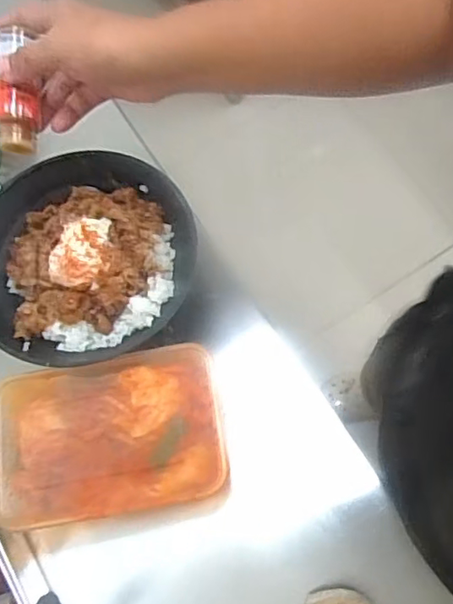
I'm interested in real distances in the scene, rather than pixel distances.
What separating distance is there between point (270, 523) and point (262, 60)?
2.982 feet

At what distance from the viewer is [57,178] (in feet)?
1.645

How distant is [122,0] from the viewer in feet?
5.282

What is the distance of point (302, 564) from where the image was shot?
2.005 ft

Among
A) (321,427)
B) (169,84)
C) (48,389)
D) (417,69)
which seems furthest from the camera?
(321,427)

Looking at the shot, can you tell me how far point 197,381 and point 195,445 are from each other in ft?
0.162

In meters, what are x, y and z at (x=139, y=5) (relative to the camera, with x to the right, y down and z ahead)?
(-0.213, -0.773, 1.627)

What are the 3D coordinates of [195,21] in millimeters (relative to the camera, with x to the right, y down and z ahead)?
(-15, -168, 367)

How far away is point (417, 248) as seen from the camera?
126.8cm

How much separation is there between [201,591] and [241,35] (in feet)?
1.621

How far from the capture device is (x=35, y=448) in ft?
1.460

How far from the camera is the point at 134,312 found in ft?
1.531

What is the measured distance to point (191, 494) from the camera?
408 mm

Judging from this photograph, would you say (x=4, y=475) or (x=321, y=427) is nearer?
(x=4, y=475)

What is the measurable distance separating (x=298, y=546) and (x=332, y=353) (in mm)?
649

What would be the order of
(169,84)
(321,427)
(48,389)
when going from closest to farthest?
(169,84) → (48,389) → (321,427)

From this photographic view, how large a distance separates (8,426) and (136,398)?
100 mm

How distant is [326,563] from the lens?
612mm

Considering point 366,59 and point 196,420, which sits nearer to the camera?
point 366,59

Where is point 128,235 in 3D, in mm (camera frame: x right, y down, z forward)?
(-75, -50, 481)

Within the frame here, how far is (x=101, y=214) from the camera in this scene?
489mm

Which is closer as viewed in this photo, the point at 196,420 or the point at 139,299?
the point at 196,420

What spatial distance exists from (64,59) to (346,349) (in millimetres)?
980
